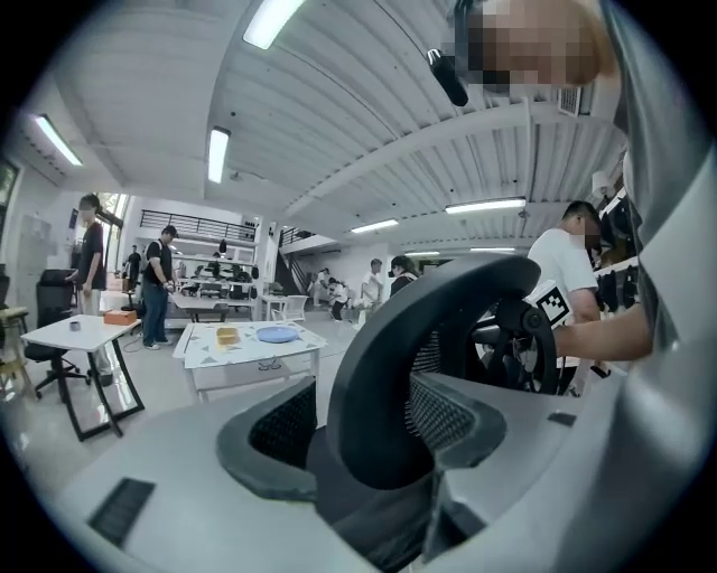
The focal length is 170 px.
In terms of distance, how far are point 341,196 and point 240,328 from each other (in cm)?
299.6

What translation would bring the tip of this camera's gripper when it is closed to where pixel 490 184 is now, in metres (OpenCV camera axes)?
(1.989, -1.663, 1.884)

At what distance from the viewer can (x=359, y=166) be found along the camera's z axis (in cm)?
203.4

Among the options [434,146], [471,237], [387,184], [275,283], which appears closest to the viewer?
[434,146]

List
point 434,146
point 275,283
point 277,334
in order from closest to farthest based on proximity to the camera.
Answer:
1. point 277,334
2. point 434,146
3. point 275,283

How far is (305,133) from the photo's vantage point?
155.6 cm

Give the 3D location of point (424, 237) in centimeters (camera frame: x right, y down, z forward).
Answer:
(196.3, -156.1, 496.5)

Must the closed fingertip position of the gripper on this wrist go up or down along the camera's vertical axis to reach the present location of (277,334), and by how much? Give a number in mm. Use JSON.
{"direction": "down", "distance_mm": 229}

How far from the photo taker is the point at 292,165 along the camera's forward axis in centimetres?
215.6

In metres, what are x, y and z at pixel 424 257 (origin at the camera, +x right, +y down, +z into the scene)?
(2.150, -1.022, 5.513)

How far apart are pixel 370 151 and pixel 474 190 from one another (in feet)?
5.961

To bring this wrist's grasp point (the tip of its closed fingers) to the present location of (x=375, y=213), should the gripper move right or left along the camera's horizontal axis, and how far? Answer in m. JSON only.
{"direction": "right", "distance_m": 0.340}

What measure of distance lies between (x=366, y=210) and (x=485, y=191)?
2404 millimetres

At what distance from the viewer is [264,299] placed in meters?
3.232

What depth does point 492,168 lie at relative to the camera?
5.476 ft

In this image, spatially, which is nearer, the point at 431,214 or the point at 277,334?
the point at 277,334

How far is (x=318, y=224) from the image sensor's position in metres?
4.639

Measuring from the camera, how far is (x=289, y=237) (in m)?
6.202

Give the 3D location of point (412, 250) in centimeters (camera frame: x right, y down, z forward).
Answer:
(172.6, -125.8, 541.2)

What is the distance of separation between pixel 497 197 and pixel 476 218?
948 mm

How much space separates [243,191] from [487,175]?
440.7 centimetres

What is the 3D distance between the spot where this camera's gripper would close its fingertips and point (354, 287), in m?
5.552

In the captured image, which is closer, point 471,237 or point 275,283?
point 471,237

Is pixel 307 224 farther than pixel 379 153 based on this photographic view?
Yes

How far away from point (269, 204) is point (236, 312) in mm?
2783

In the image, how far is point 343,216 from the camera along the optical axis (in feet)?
13.221

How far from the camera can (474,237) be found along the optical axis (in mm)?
4257
